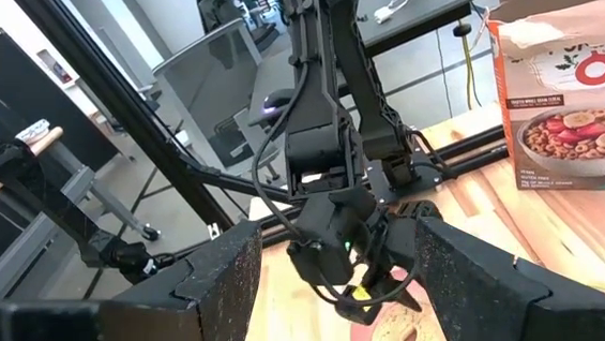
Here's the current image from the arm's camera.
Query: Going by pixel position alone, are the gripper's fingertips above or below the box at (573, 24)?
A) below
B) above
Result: A) below
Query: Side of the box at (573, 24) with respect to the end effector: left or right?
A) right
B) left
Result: A) right
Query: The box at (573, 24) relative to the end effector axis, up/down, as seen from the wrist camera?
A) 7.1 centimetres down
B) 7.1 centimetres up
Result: B) 7.1 centimetres up
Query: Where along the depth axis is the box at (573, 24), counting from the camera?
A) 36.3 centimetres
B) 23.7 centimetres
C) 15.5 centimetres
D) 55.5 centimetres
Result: A) 36.3 centimetres
